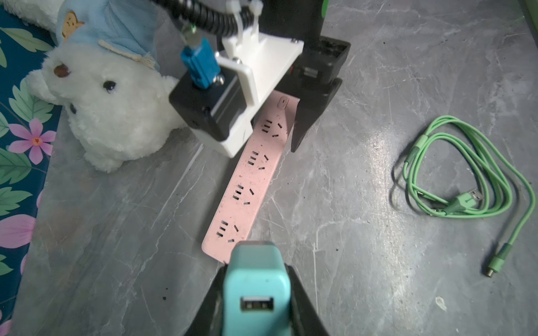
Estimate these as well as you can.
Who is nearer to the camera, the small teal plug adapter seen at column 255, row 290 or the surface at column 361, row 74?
small teal plug adapter seen at column 255, row 290
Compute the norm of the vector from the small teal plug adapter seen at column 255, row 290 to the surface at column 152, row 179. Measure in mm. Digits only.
246
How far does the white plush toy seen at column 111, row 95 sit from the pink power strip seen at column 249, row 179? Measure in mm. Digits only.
166
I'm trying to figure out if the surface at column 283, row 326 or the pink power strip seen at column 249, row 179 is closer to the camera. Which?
surface at column 283, row 326
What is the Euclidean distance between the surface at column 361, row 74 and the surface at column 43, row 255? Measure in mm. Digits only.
498
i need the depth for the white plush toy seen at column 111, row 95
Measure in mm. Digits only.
191
